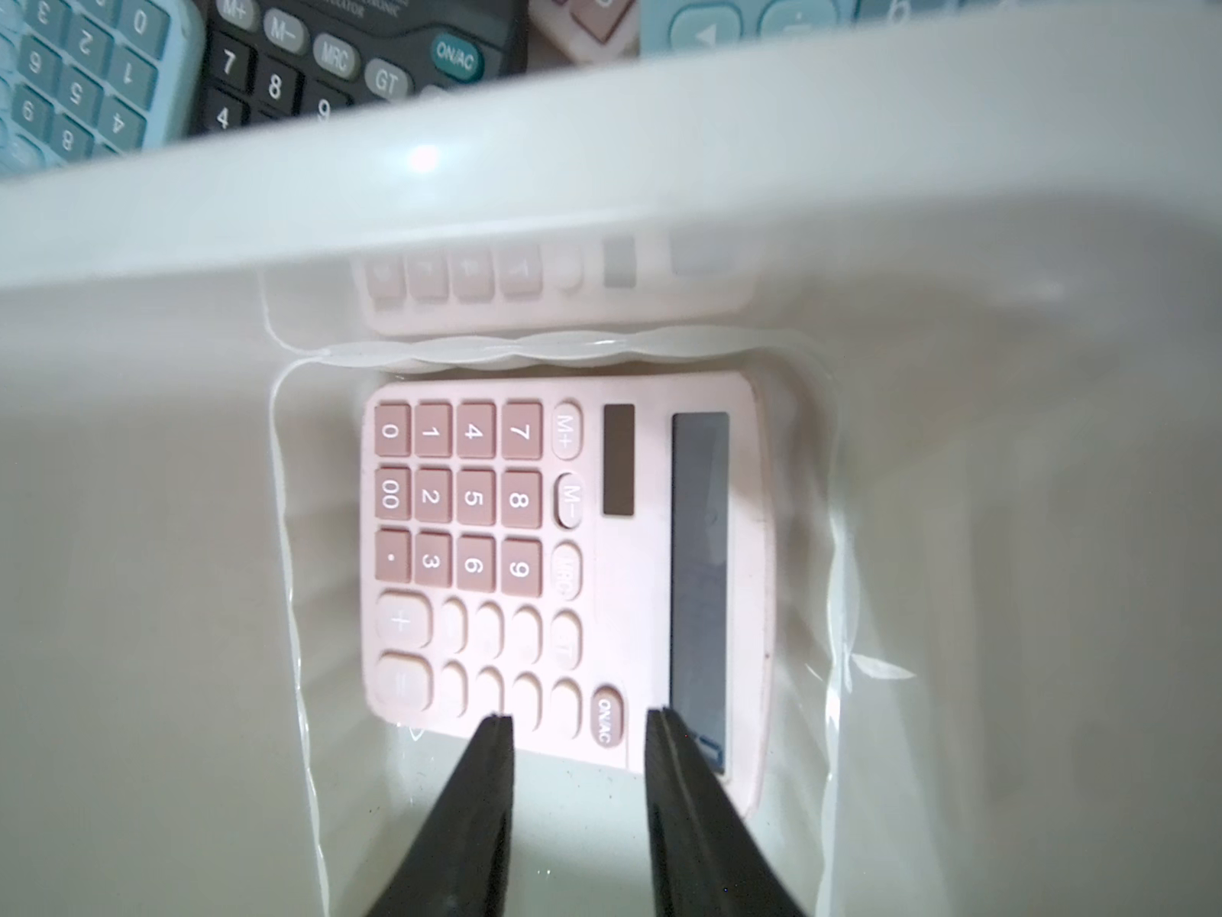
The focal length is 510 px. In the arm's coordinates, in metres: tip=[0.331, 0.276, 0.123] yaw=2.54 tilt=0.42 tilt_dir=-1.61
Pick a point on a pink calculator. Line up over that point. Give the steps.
Pink calculator: at (568, 520)
Where the gripper would land: (629, 594)
Gap right in the image ≈ -0.021 m
Gap up in the image ≈ 0.021 m
Image right, in the arm's axes = (cos(yaw), sin(yaw)) = (cos(2.54), sin(2.54)) = (-0.824, 0.566)
Image up, in the arm's axes = (-sin(yaw), cos(yaw)) = (-0.566, -0.824)
Move = gap right × image right + gap up × image up = -0.021 × (-0.824, 0.566) + 0.021 × (-0.566, -0.824) = (0.005, -0.029) m
New position = tip + move = (0.331, 0.276) + (0.005, -0.029) = (0.336, 0.247) m
Distance to move = √(0.005² + (-0.029)²) = 0.029 m
Lined up to begin with (within 0.02 m)? 0.029 ≥ 0.02, so no
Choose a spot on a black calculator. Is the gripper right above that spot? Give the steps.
Black calculator: at (314, 59)
Where the gripper would land: (629, 594)
Gap right in the image ≈ -0.112 m
Gap up in the image ≈ 0.166 m
Image right, in the arm's axes = (cos(yaw), sin(yaw)) = (cos(2.54), sin(2.54)) = (-0.824, 0.566)
Image up, in the arm's axes = (-sin(yaw), cos(yaw)) = (-0.566, -0.824)
Move = gap right × image right + gap up × image up = -0.112 × (-0.824, 0.566) + 0.166 × (-0.566, -0.824) = (-0.002, -0.200) m
New position = tip + move = (0.331, 0.276) + (-0.002, -0.200) = (0.329, 0.076) m
Distance to move = √((-0.002)² + (-0.200)²) = 0.200 m
Lined up (within 0.02 m)? 0.200 ≥ 0.02, so no
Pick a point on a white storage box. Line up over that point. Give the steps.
White storage box: at (95, 482)
Where the gripper would land: (629, 594)
Gap right in the image ≈ -0.124 m
Gap up in the image ≈ 0.039 m
Image right, in the arm's axes = (cos(yaw), sin(yaw)) = (cos(2.54), sin(2.54)) = (-0.824, 0.566)
Image up, in the arm's axes = (-sin(yaw), cos(yaw)) = (-0.566, -0.824)
Move = gap right × image right + gap up × image up = -0.124 × (-0.824, 0.566) + 0.039 × (-0.566, -0.824) = (0.080, -0.102) m
New position = tip + move = (0.331, 0.276) + (0.080, -0.102) = (0.411, 0.174) m
Distance to move = √(0.080² + (-0.102)²) = 0.130 m
Lined up to begin with (within 0.02 m)? 0.130 ≥ 0.02, so no
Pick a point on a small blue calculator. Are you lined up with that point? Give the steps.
Small blue calculator: at (64, 81)
Where the gripper would land: (629, 594)
Gap right in the image ≈ -0.214 m
Gap up in the image ≈ 0.166 m
Image right, in the arm's axes = (cos(yaw), sin(yaw)) = (cos(2.54), sin(2.54)) = (-0.824, 0.566)
Image up, in the arm's axes = (-sin(yaw), cos(yaw)) = (-0.566, -0.824)
Move = gap right × image right + gap up × image up = -0.214 × (-0.824, 0.566) + 0.166 × (-0.566, -0.824) = (0.082, -0.258) m
New position = tip + move = (0.331, 0.276) + (0.082, -0.258) = (0.413, 0.018) m
Distance to move = √(0.082² + (-0.258)²) = 0.271 m
Lined up (within 0.02 m)? 0.271 ≥ 0.02, so no
